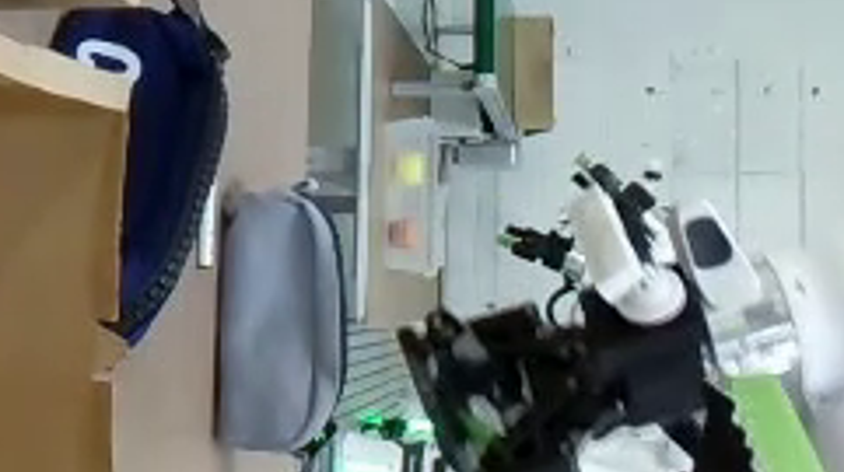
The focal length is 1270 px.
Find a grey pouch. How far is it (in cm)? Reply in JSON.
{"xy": [281, 347], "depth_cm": 99.2}
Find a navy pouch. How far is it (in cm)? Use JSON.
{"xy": [173, 54], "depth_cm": 73.9}
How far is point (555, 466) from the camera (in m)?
0.684
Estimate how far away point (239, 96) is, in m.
1.039
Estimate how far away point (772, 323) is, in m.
0.679
